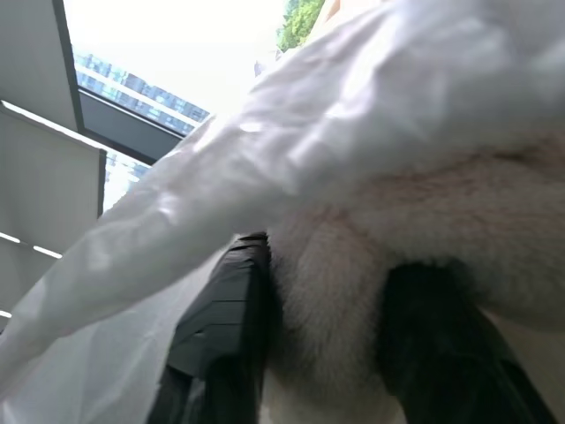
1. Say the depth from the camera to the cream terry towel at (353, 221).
Approx. 7 cm.
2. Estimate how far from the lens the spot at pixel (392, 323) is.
Approx. 6 cm.
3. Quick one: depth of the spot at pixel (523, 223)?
Approx. 6 cm.
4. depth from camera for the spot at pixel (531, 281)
Approx. 6 cm.
